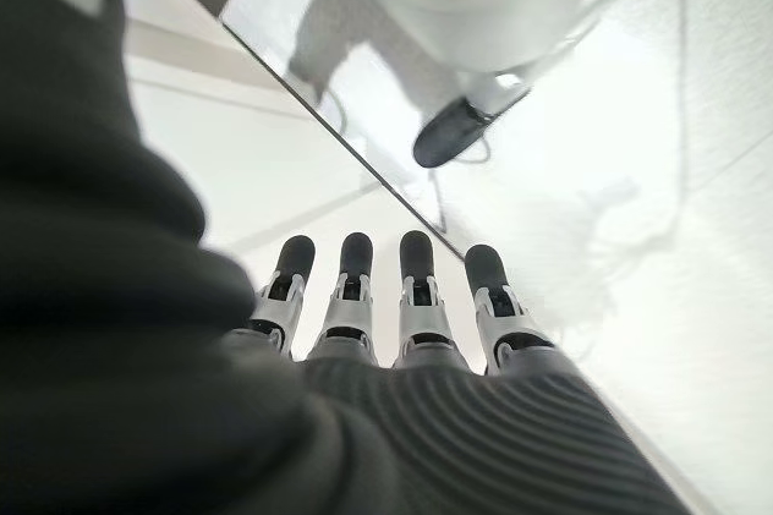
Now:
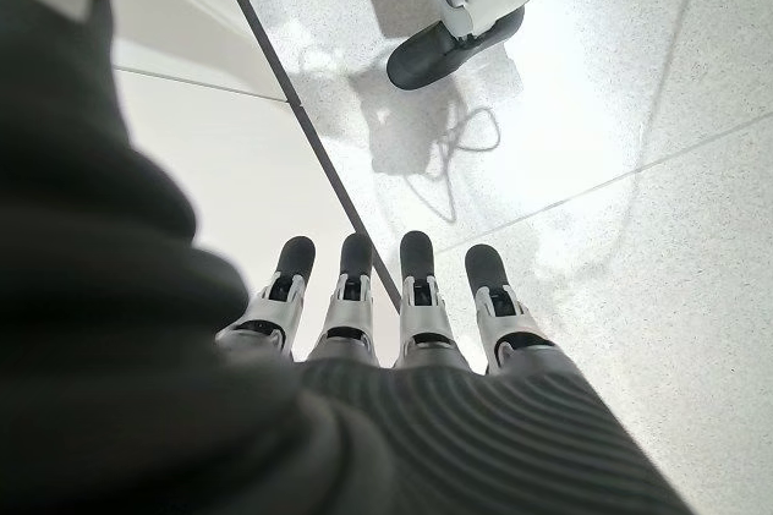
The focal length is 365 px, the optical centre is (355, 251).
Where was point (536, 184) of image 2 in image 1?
[653, 181]
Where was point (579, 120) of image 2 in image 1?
[681, 105]
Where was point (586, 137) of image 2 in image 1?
[695, 120]
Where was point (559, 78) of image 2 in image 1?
[645, 71]
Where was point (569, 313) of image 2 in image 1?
[733, 304]
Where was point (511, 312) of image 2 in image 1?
on the gripper
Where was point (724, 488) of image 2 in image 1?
out of view
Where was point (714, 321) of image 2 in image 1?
out of view
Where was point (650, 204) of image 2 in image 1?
out of view
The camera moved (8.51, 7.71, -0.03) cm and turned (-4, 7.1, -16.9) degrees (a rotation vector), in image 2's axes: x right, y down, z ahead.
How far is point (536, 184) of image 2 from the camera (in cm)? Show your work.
In image 1: (653, 181)
Lens distortion: small
Corrected for the turn = (653, 181) rotated by (4, -7.1, 16.9) degrees = (597, 239)
Parallax in x = 597 - 536 = 61 px
Pixels from centre = 597 - 355 = 242 px
Depth = (focal length × move right - pixels from centre × move ahead) / parallax = (365 × 8.51 - 242 × (-0.03)) / 61 = (3106.15 - (-7.26)) / 61 = 3113.41 / 61 = 51.0 cm
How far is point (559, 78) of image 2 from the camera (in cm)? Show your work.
In image 1: (645, 71)
Lens distortion: small
Corrected for the turn = (645, 71) rotated by (4, -7.1, 16.9) degrees = (624, 138)
Parallax in x = 624 - 559 = 65 px
Pixels from centre = 624 - 355 = 269 px
Depth = (focal length × move right - pixels from centre × move ahead) / parallax = (365 × 8.51 - 269 × (-0.03)) / 65 = (3106.15 - (-8.07)) / 65 = 3114.22 / 65 = 47.9 cm
